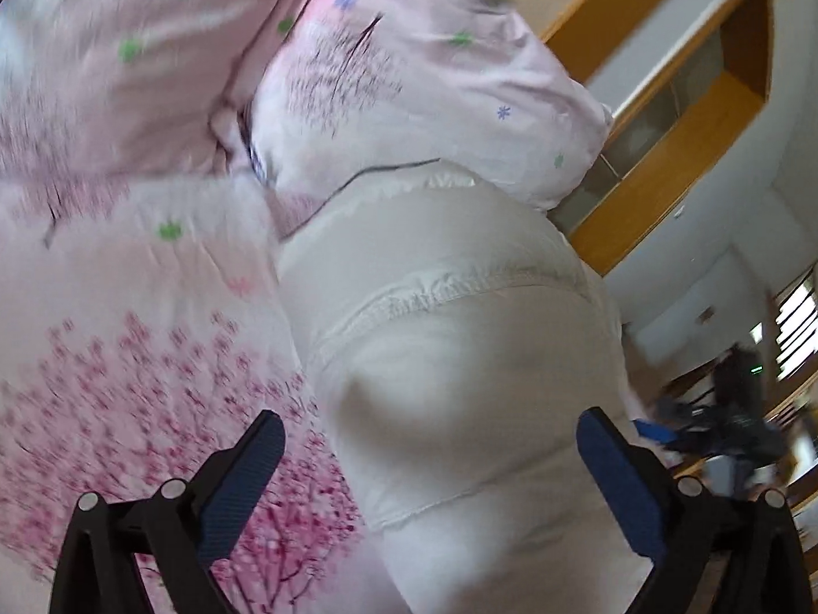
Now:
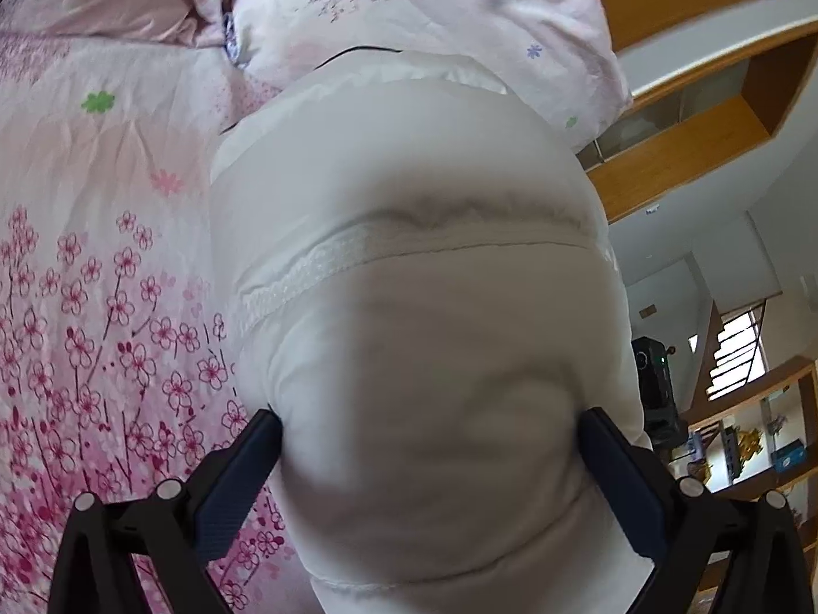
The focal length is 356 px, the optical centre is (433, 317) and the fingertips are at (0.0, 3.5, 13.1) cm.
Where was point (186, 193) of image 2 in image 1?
[256, 293]
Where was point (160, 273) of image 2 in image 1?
[248, 350]
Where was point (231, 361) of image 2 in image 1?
[307, 404]
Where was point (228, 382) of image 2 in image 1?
[306, 417]
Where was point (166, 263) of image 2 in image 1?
[251, 343]
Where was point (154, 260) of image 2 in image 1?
[242, 341]
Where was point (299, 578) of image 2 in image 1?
[367, 558]
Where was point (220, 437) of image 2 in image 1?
[303, 456]
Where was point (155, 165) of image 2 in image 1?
[227, 275]
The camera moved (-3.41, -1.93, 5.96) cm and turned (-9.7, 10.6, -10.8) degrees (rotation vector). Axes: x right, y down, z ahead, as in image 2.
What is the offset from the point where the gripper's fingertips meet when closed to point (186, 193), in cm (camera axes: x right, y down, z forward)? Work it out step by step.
In image 1: (256, 293)
Lens distortion: too large to triangulate
Depth ≈ 15.2 cm
Right of the camera ≈ -13.6 cm
Down from the camera ≈ -6.8 cm
From the fingertips = (right, down, depth) - fingertips = (-13.6, -6.8, 15.2) - (0.0, 3.5, 13.1) = (-13.6, -10.3, 2.1) cm
Between the fingers? no
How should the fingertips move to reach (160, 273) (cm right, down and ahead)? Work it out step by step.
In image 1: (248, 350)
Lens distortion: too large to triangulate
Depth ≈ 12.9 cm
Right of the camera ≈ -12.7 cm
Down from the camera ≈ -2.0 cm
From the fingertips = (right, down, depth) - fingertips = (-12.7, -2.0, 12.9) - (0.0, 3.5, 13.1) = (-12.7, -5.5, -0.2) cm
Between the fingers? no
